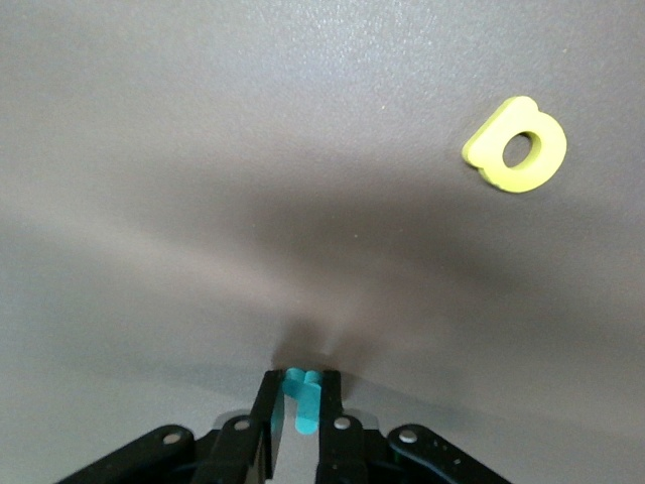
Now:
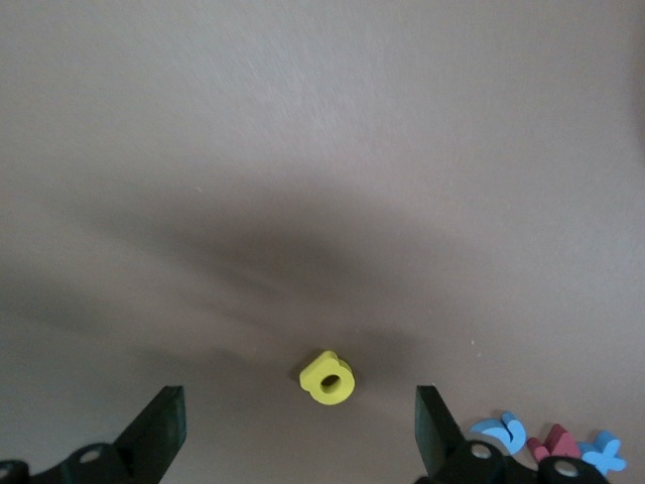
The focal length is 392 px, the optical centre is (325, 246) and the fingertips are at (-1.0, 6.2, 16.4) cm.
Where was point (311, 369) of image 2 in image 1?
[482, 129]
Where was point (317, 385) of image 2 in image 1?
[497, 156]
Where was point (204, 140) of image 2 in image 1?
out of view
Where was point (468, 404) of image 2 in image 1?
out of view
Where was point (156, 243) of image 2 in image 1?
out of view
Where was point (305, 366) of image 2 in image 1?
[475, 130]
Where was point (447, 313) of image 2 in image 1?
out of view
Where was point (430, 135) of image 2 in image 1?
out of view
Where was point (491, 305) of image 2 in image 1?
out of view
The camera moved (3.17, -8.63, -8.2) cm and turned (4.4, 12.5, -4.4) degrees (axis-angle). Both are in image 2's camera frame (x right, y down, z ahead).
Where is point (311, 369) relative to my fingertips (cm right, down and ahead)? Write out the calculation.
Match in image 1: (482, 129)
Lens distortion: small
With the camera's turn undone = (482, 129) rotated by (-4.4, -12.5, 4.4) degrees = (394, 175)
Parallax in y = 175 - 369 = -194 px
Pixels from centre = 175 - 246 = -71 px
Depth = (focal length * move down - pixels from centre * move ahead) / parallax = (392 * (-8.63) - (-71) * (-8.2)) / (-194) = (-3382.96 - 582.2) / (-194) = -3965.16 / (-194) = 20.4 cm
Right of the camera = (x - centre x) * depth / focal length = (311 - 325) * 20.4 / 392 = -0.7 cm
Down from the camera = (y - centre y) * depth / focal length = (369 - 246) * 20.4 / 392 = 6.4 cm
Offset = (right, down, depth) - fingertips = (-0.7, 6.4, 20.4) - (-1.0, 6.2, 16.4) = (0.3, 0.2, 4.0) cm
Would closing now pinch that exact spot? no
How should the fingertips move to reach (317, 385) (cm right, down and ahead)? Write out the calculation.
Match in image 1: (497, 156)
Lens distortion: small
With the camera's turn undone = (497, 156) rotated by (-4.4, -12.5, 4.4) degrees = (406, 201)
Parallax in y = 201 - 385 = -184 px
Pixels from centre = 201 - 246 = -45 px
Depth = (focal length * move down - pixels from centre * move ahead) / parallax = (392 * (-8.63) - (-45) * (-8.2)) / (-184) = (-3382.96 - 369) / (-184) = -3751.96 / (-184) = 20.4 cm
Right of the camera = (x - centre x) * depth / focal length = (317 - 325) * 20.4 / 392 = -0.4 cm
Down from the camera = (y - centre y) * depth / focal length = (385 - 246) * 20.4 / 392 = 7.2 cm
Offset = (right, down, depth) - fingertips = (-0.4, 7.2, 20.4) - (-1.0, 6.2, 16.4) = (0.6, 1.0, 4.0) cm
Would closing now pinch that exact spot? no
